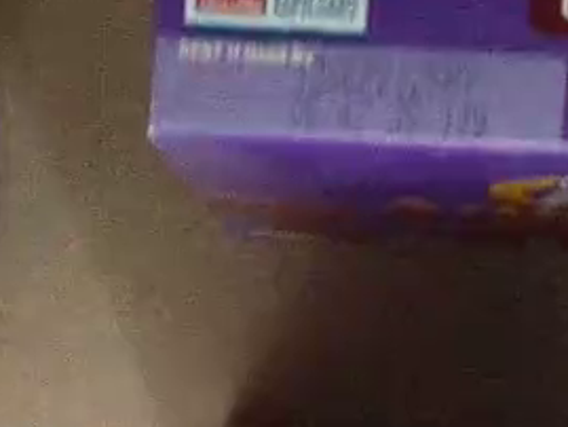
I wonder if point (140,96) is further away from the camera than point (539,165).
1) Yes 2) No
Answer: 1
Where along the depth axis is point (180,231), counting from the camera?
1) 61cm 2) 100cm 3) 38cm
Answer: 3
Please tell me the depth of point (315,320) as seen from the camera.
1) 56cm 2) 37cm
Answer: 2
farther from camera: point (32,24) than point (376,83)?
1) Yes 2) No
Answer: 1
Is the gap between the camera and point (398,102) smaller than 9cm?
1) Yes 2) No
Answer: 2
